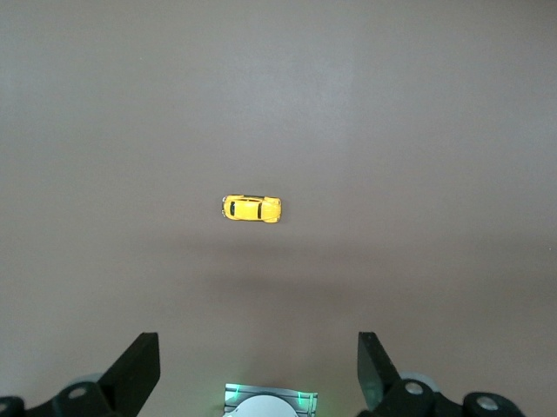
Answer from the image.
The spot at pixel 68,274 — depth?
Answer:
0.676 meters
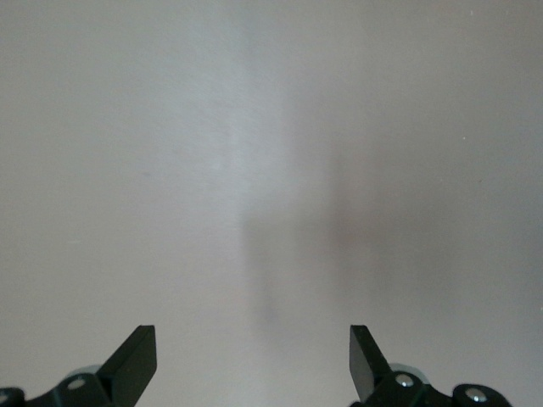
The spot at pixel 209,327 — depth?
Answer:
0.314 meters
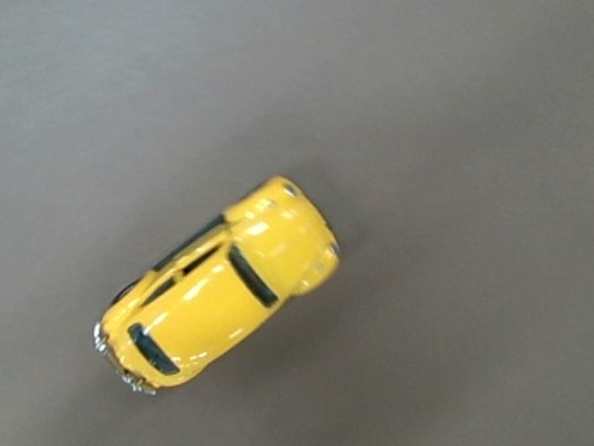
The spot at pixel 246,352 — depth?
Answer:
0.298 meters
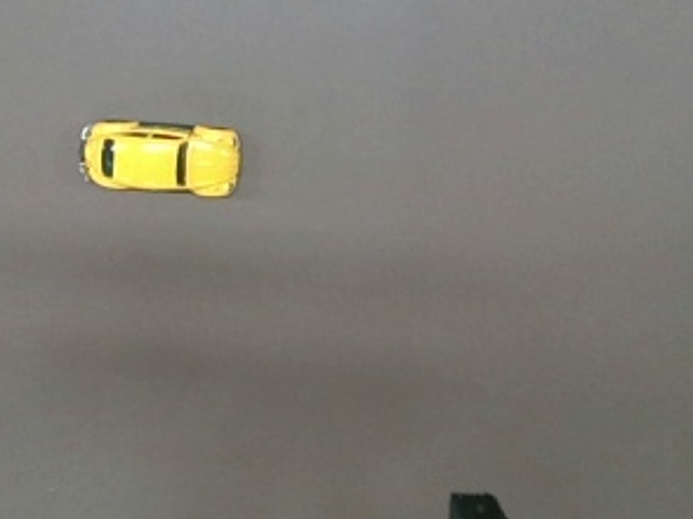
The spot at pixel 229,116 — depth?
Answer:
0.624 meters
